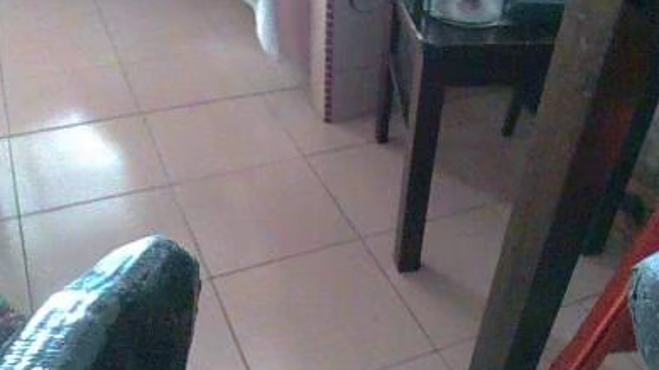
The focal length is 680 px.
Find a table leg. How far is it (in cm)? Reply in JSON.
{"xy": [604, 54], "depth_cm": 56.6}
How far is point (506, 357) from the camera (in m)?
0.852
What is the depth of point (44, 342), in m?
0.069
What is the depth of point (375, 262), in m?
1.158
